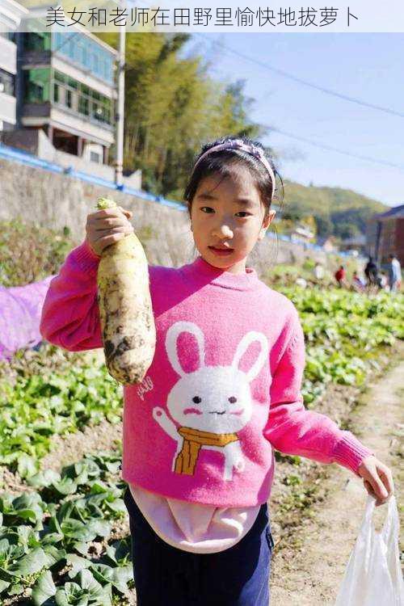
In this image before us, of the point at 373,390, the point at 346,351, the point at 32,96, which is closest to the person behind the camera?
the point at 373,390

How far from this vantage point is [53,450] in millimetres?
3998

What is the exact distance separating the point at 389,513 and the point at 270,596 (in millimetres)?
1226

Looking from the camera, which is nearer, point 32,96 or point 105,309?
point 105,309

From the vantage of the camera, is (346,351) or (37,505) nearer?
(37,505)

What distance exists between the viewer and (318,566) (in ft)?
9.84

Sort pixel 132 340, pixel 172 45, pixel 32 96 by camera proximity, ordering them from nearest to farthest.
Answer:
pixel 132 340 → pixel 32 96 → pixel 172 45

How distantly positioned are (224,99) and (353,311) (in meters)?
31.8

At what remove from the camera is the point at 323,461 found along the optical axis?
1.68m

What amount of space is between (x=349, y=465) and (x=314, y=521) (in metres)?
2.04

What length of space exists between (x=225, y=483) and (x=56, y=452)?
8.82ft

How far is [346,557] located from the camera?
3090mm

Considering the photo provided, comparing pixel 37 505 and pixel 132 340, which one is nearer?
pixel 132 340

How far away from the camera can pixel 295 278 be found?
16000 millimetres

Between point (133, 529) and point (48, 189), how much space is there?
10.7m

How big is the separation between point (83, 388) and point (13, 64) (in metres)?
21.6

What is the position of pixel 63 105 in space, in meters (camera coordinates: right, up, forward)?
(-6.45, 9.19, 29.81)

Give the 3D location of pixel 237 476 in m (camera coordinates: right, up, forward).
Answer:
(0.09, -0.42, 1.56)

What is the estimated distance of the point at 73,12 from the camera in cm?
609

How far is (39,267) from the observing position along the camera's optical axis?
6953 mm

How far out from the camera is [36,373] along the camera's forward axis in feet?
17.8

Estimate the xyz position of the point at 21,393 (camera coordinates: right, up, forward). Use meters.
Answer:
(-1.31, -0.65, 4.63)

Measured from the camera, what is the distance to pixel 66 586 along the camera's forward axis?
2445 mm
